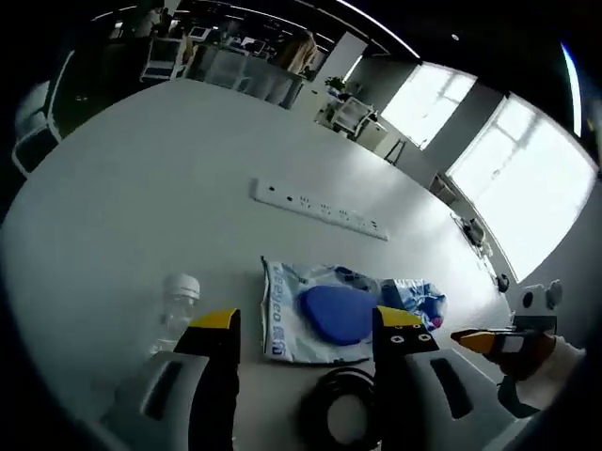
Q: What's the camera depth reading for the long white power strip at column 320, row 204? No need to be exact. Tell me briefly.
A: I'd say 362 mm.
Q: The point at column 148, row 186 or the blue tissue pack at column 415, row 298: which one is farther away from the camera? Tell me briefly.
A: The blue tissue pack at column 415, row 298, by depth.
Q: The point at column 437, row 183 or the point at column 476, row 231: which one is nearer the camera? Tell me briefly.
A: It's the point at column 476, row 231.
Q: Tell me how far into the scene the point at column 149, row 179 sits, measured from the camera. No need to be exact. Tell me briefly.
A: Roughly 207 mm from the viewpoint.
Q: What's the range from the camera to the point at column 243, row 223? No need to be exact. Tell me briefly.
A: Roughly 248 mm.
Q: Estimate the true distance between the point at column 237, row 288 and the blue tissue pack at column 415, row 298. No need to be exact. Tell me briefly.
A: roughly 259 mm
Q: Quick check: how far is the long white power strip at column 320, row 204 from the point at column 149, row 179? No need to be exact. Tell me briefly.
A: That's roughly 290 mm.
